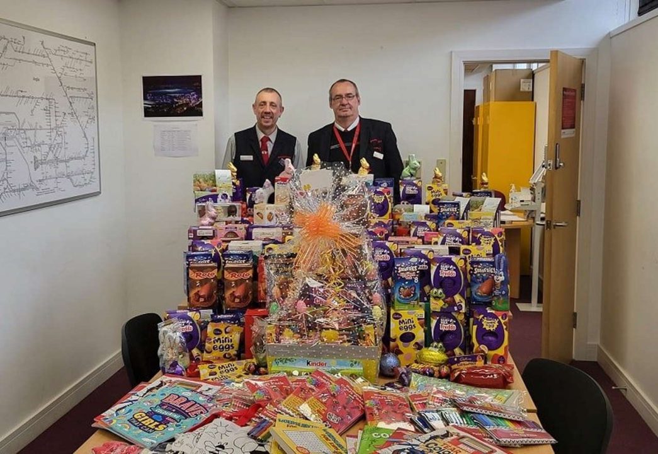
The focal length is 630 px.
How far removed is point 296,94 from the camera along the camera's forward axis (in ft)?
15.6

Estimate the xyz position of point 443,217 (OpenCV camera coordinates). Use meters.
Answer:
(0.49, -0.04, 2.70)

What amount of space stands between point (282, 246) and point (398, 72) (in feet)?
9.01

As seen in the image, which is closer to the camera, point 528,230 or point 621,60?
point 621,60

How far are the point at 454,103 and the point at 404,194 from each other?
6.56 ft

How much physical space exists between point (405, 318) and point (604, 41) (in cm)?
319

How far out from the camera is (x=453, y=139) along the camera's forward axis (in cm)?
468

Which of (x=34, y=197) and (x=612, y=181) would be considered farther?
(x=612, y=181)

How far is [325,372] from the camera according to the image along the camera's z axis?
6.58ft

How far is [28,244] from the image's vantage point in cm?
338

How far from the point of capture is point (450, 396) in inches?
75.8

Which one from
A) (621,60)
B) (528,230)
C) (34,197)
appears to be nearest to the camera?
(34,197)

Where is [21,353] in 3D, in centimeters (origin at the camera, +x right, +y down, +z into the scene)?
(-164, 67, 335)

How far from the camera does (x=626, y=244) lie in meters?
3.99

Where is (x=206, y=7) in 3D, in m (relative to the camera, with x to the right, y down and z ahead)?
(-0.85, -1.51, 4.34)

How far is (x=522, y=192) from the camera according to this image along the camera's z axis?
20.9ft

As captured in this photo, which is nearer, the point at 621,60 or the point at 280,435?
the point at 280,435

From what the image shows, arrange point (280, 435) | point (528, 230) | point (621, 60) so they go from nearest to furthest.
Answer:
point (280, 435)
point (621, 60)
point (528, 230)

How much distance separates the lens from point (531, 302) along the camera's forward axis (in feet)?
19.5

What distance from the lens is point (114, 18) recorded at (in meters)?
4.38

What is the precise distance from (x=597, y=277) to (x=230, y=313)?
10.4 ft

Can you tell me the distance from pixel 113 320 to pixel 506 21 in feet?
11.6

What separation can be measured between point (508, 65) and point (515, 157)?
177cm
